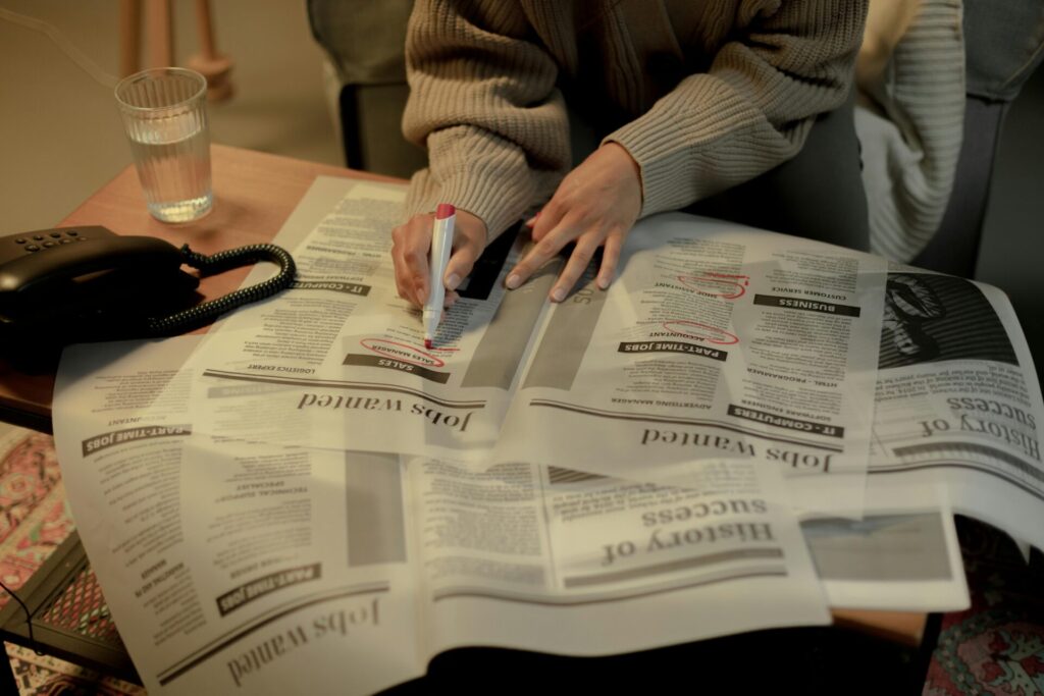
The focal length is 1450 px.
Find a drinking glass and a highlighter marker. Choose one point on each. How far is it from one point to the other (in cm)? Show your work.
Drinking glass: pixel (169, 140), depth ≈ 117.8 cm
Highlighter marker: pixel (437, 269), depth ≈ 110.9 cm
Difference in the image plane ≈ 24.8 cm
Depth difference = 117.8 - 110.9 = 6.9 cm
Distance = √(difference in the image plane² + depth difference²) = √(24.8² + 6.9²) = 25.7 cm
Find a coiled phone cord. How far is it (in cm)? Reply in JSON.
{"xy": [231, 298], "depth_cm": 111.2}
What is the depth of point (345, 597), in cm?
90.7
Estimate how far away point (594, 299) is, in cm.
112.9
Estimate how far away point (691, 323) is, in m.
1.092
